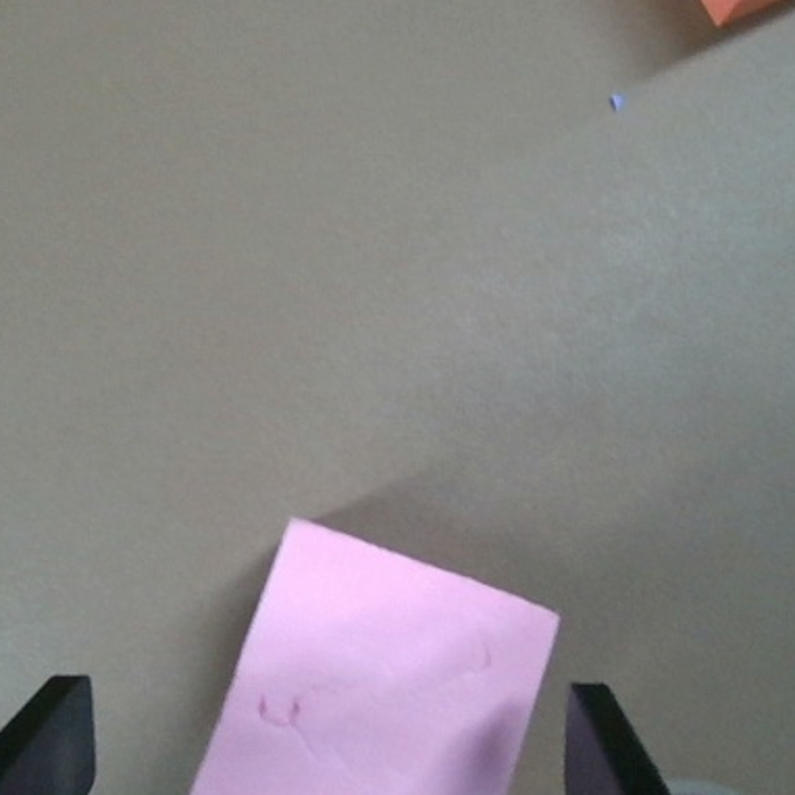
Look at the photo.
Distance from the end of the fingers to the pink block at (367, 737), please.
9 mm
